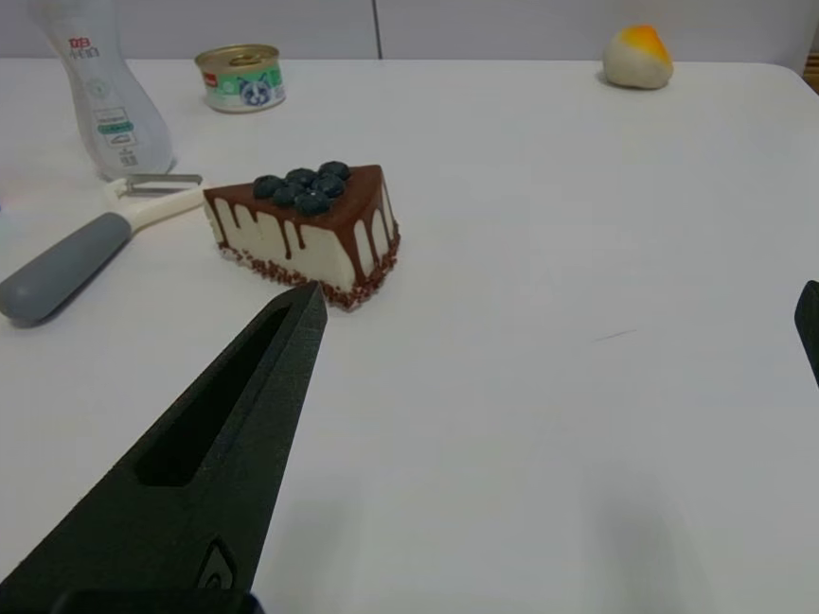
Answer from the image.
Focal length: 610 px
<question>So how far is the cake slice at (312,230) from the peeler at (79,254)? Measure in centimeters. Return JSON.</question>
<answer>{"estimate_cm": 15}</answer>
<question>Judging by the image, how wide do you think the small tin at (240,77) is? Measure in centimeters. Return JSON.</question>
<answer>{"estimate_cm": 7}</answer>
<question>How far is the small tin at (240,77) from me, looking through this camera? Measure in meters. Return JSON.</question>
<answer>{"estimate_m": 0.52}</answer>
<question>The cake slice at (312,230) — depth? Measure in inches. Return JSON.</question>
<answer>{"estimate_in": 12}</answer>
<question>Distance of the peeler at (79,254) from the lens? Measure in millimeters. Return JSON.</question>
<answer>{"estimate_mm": 334}</answer>
